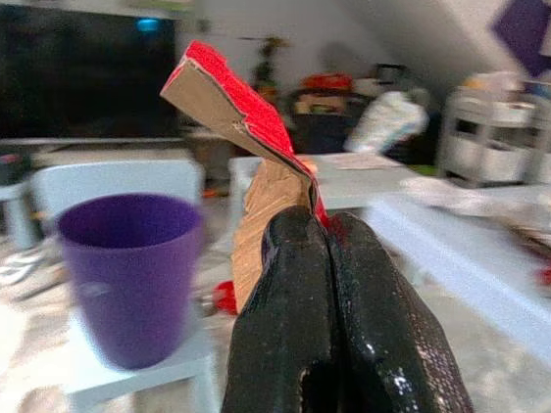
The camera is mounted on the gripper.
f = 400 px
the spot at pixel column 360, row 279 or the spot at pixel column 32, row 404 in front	The spot at pixel column 360, row 279
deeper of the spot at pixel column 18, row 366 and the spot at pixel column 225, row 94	The spot at pixel column 18, row 366
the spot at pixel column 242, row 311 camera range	2.6 inches
